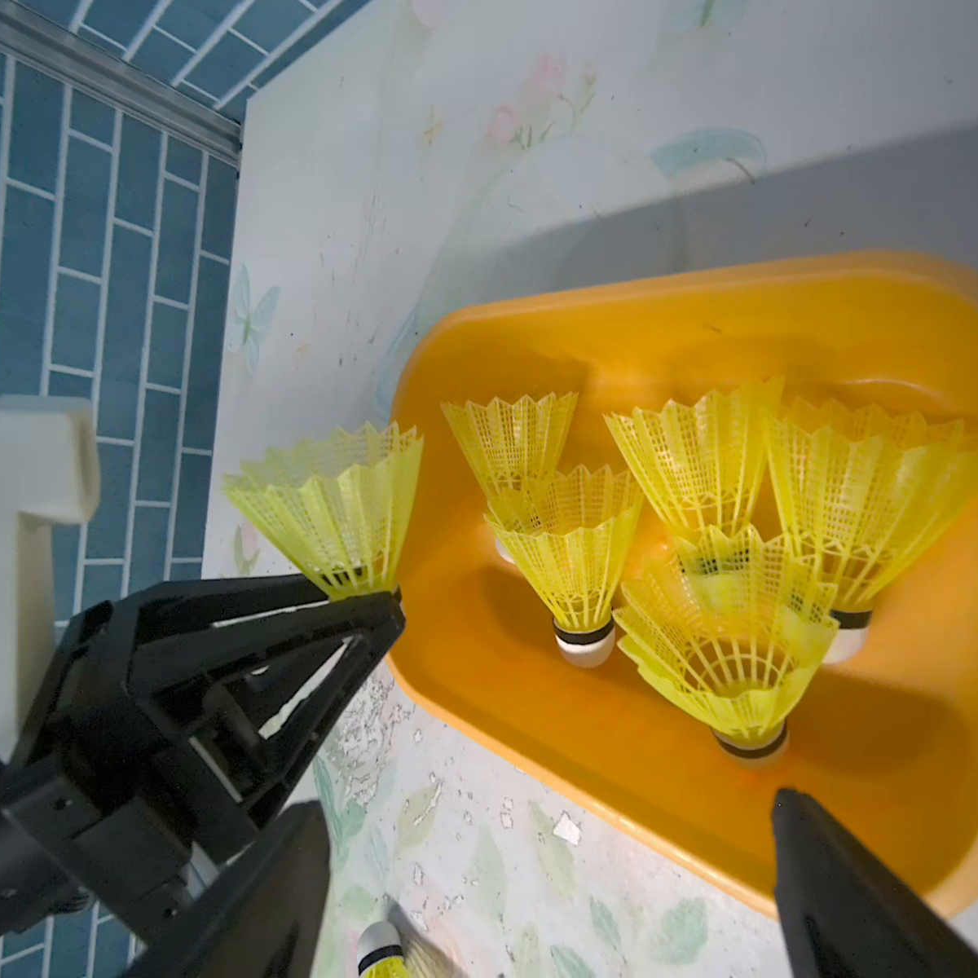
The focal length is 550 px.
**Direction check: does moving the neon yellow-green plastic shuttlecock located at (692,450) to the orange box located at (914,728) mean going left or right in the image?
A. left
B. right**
B. right

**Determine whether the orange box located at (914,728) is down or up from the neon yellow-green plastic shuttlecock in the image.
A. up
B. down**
B. down

